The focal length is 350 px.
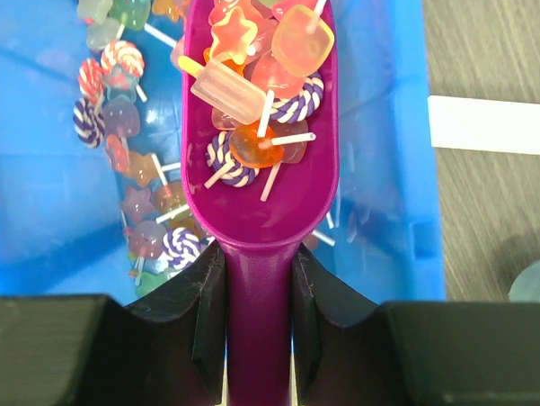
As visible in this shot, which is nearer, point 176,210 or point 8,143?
point 8,143

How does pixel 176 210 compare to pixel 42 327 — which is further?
pixel 176 210

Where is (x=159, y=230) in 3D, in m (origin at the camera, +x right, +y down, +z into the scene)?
(-0.066, 0.016, 0.208)

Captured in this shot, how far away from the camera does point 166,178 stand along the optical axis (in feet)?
0.681

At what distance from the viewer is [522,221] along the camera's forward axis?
25.2 centimetres

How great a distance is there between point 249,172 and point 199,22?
0.060 metres

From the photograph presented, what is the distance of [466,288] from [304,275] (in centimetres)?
21.6

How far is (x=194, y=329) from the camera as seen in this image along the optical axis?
0.071 m

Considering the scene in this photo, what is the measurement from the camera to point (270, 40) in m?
0.127

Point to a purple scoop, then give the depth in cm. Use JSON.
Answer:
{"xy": [258, 215], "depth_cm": 13.2}

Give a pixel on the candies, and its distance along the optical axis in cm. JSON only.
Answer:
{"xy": [122, 107], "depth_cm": 19.8}

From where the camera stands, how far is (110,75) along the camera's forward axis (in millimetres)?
195

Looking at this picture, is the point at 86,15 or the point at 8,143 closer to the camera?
the point at 8,143

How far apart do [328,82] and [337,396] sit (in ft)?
0.340

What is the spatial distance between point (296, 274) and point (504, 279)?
0.763ft

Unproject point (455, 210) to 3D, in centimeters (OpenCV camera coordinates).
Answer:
(13.1, 0.5, 24.7)

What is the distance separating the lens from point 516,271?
262 millimetres

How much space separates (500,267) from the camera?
0.261 meters

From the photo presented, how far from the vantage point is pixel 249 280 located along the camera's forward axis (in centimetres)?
11.7
